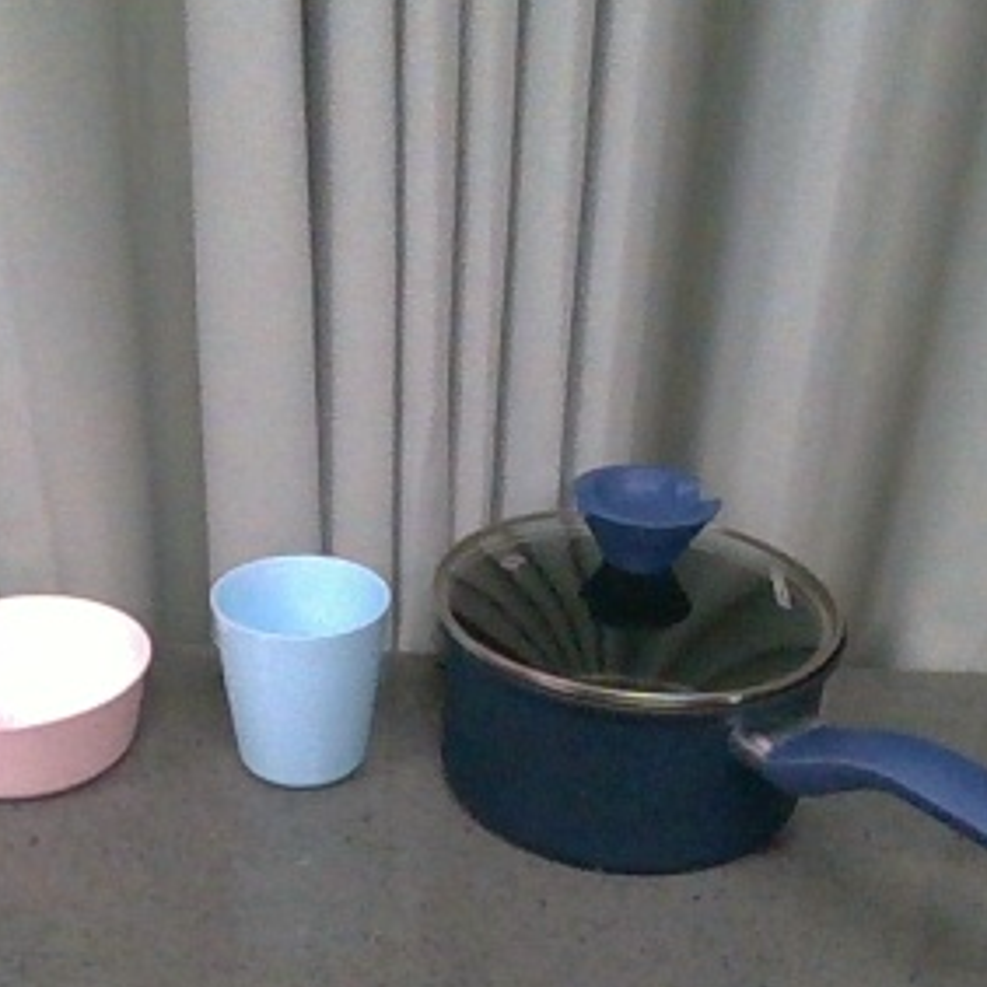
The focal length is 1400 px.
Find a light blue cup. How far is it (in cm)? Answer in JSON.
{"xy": [288, 715], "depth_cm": 57.6}
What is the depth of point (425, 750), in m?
0.626
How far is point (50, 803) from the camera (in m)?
0.587
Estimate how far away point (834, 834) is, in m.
0.575
